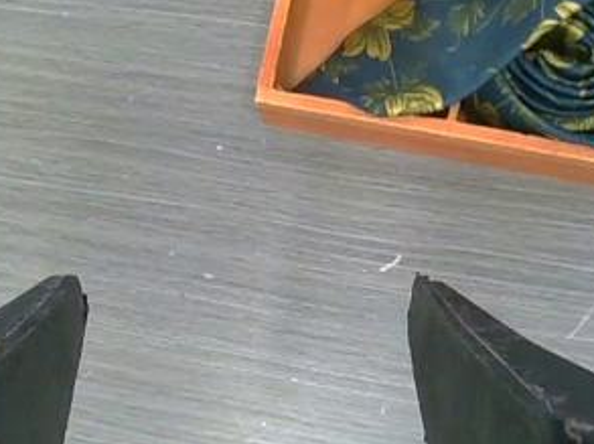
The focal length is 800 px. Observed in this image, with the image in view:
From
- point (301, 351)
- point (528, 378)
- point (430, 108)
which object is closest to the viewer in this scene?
point (528, 378)

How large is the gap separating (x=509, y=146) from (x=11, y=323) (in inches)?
10.46

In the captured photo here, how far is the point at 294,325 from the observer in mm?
385

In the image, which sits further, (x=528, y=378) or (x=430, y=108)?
(x=430, y=108)

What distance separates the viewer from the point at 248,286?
1.274ft

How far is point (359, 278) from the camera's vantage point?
15.17 inches

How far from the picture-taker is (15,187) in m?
0.40

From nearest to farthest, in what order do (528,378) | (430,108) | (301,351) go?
(528,378) → (430,108) → (301,351)

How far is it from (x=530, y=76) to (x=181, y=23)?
17.6cm

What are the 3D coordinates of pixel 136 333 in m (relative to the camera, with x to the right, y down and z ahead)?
(-0.079, 0.054, 0.389)

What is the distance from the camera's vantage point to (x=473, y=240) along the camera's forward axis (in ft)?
1.26

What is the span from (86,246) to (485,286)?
0.20m

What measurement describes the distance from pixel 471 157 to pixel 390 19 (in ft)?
0.24

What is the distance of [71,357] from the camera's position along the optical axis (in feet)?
0.47

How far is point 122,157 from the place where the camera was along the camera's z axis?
1.316 feet

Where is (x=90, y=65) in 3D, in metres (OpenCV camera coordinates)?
(-0.108, -0.082, 0.409)

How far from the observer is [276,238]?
39.0 centimetres

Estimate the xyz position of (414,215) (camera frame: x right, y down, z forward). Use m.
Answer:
(0.056, -0.003, 0.388)

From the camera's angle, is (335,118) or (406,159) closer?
(335,118)

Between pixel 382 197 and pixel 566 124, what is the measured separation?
0.09 meters

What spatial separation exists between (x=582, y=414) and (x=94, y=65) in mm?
365

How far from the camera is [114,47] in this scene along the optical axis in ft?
1.34

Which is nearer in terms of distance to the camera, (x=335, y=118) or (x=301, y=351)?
(x=335, y=118)
